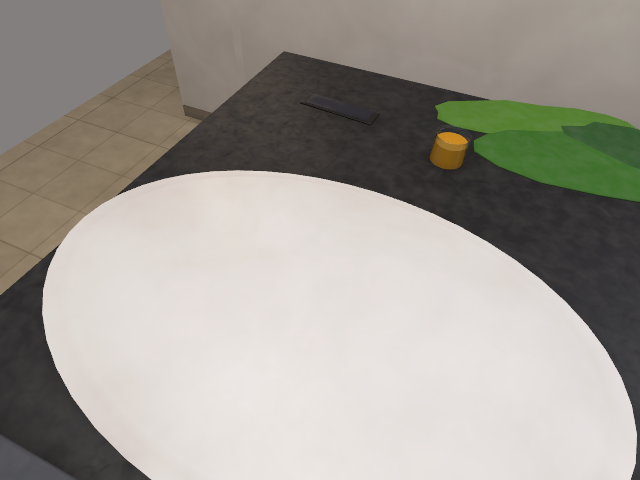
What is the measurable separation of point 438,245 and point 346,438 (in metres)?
0.517

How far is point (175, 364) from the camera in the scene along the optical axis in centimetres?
81.5

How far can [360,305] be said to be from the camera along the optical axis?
0.920 meters

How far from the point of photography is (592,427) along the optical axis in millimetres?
763

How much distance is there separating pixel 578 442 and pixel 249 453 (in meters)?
0.575

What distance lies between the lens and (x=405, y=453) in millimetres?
723

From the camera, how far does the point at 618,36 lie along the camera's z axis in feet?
5.278

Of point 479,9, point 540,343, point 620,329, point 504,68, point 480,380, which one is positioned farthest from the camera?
point 504,68

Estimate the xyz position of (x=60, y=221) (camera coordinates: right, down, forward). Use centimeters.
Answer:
(-132.1, -9.4, 215.5)

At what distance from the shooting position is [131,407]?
758 millimetres

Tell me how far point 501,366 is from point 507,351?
0.129 feet

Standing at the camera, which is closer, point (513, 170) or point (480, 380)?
point (480, 380)

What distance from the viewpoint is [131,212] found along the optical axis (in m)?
1.085

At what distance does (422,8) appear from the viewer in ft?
5.964

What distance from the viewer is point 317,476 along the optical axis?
69.4 cm

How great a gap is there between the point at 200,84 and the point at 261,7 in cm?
70.0

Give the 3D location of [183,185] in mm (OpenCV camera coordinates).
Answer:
(-375, -150, 1162)

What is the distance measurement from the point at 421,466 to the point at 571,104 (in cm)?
174.7

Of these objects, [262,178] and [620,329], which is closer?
[620,329]

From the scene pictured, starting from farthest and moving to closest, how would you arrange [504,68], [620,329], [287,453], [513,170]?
1. [504,68]
2. [513,170]
3. [620,329]
4. [287,453]

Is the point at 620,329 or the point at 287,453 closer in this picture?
the point at 287,453

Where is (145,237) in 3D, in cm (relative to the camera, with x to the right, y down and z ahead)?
(-42.5, -0.6, 103.0)

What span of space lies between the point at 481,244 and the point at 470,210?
0.467 feet
